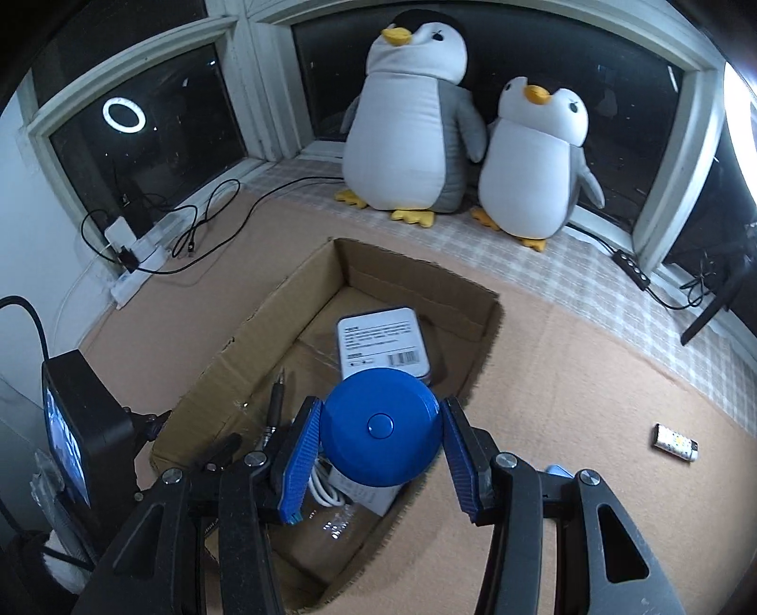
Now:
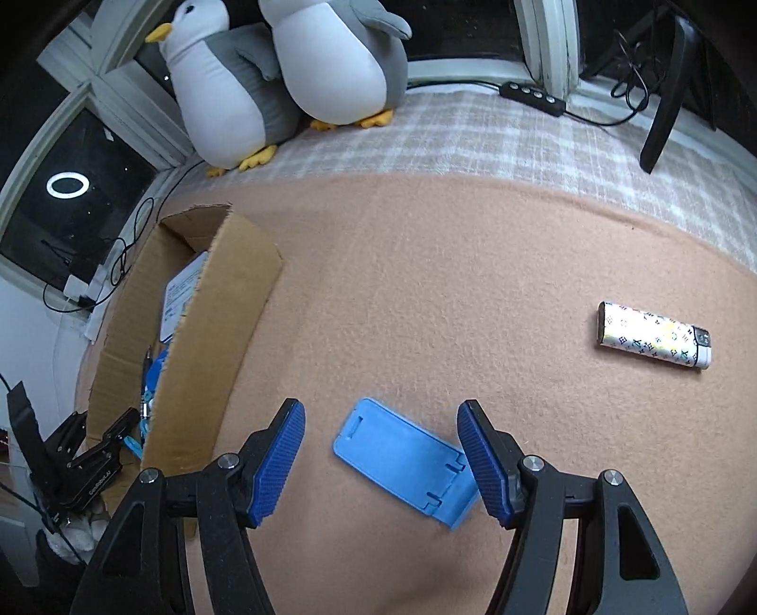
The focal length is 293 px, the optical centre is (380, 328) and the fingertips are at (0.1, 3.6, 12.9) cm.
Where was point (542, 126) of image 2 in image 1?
[636, 298]
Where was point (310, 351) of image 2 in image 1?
[512, 428]
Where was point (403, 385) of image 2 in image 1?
[572, 458]
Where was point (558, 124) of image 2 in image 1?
[643, 298]
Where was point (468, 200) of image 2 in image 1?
[602, 347]
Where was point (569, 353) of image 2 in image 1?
[641, 448]
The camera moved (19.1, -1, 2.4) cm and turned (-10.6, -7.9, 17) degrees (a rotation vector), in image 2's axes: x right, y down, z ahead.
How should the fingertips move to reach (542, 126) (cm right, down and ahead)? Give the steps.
Same point in image 1: (636, 298)
Lens distortion: too large to triangulate
Estimated depth: about 17.6 cm
Right of the camera: about 13.9 cm
Down from the camera: about -17.2 cm
From the fingertips = (right, down, depth) - fingertips = (13.9, -17.2, 17.6) - (0.1, 3.6, 12.9) = (13.8, -20.8, 4.7) cm
Would the fingertips close on that exact spot? no
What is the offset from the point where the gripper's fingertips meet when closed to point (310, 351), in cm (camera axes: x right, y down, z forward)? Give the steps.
Same point in image 1: (512, 428)
Lens distortion: too large to triangulate
Estimated depth: about 17.5 cm
Right of the camera = (x - centre x) * depth / focal length = (310 - 380) * 17.5 / 293 = -4.2 cm
Down from the camera = (y - centre y) * depth / focal length = (351 - 328) * 17.5 / 293 = 1.4 cm
From the fingertips = (right, down, depth) - fingertips = (-4.2, 1.4, 17.5) - (0.1, 3.6, 12.9) = (-4.3, -2.2, 4.6) cm
Would the fingertips close on that exact spot? no
